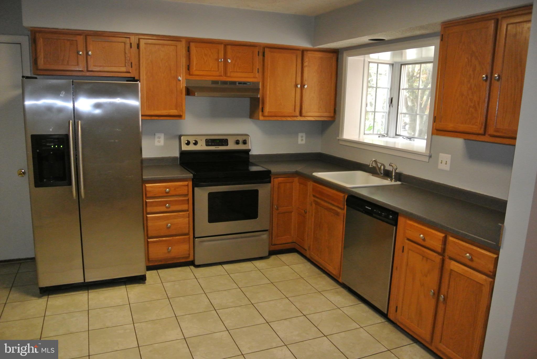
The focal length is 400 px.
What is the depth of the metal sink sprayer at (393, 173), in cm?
357.5
